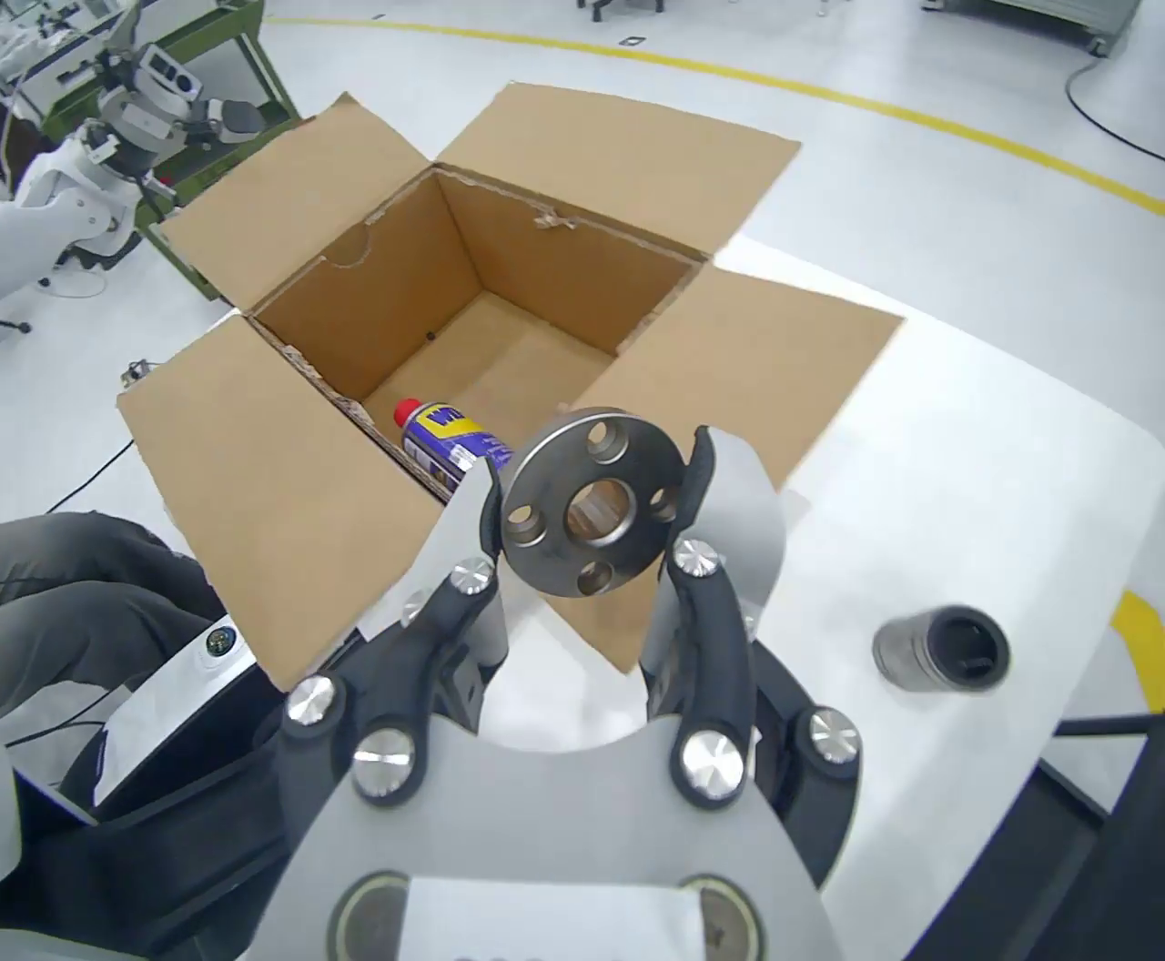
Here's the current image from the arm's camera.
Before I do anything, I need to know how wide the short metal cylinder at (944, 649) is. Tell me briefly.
It's about 4.7 centimeters across.
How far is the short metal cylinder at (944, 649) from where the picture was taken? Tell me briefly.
About 24.6 centimeters from the camera.
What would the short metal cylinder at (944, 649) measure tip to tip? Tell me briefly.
close to 7.7 centimeters
